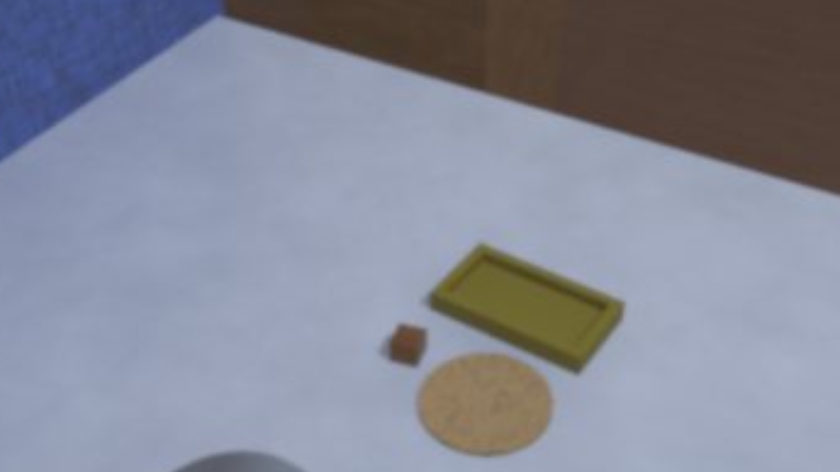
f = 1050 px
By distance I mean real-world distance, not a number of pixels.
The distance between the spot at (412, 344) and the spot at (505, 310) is 0.077 m.
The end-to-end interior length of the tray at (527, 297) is 0.101 m.
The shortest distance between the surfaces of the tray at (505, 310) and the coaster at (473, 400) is 0.012 m.
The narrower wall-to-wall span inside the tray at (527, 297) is 0.048 m.
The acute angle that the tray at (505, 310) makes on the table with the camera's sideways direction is 35 degrees.
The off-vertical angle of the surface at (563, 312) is 90 degrees.
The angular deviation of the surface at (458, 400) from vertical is 90 degrees.
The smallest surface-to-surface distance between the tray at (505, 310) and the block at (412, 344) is 0.033 m.
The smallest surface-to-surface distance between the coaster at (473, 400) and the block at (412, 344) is 0.012 m.
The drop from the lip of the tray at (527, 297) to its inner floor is 0.008 m.
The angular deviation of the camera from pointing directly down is 51 degrees.
